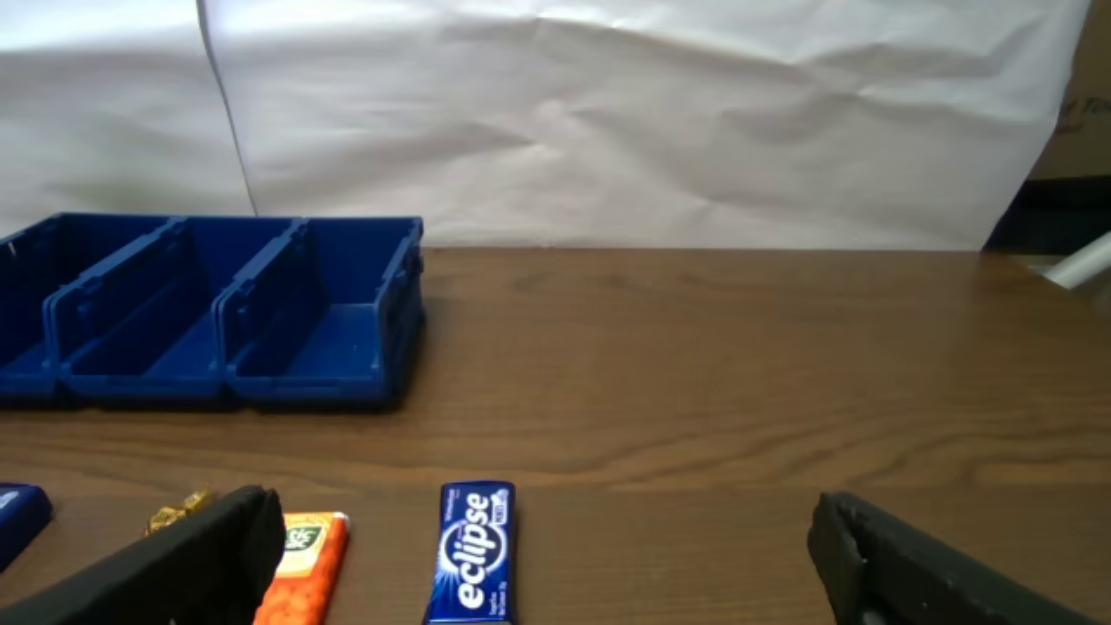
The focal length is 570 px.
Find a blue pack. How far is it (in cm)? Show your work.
Location: (473, 554)
Endpoints: (438, 552), (512, 552)
Size in pixels = 512 − 438 = 74 px
True size ≈ 3.5 cm
Distance = focal length × true size ÷ size in pixels = 570 × 3.5 ÷ 74 = 27.0 cm
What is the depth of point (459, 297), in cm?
52.7
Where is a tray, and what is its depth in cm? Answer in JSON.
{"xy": [217, 313], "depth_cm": 34.8}
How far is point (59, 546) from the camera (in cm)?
28.8
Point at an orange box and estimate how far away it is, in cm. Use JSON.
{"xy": [308, 556], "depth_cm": 26.9}
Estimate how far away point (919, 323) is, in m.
0.499
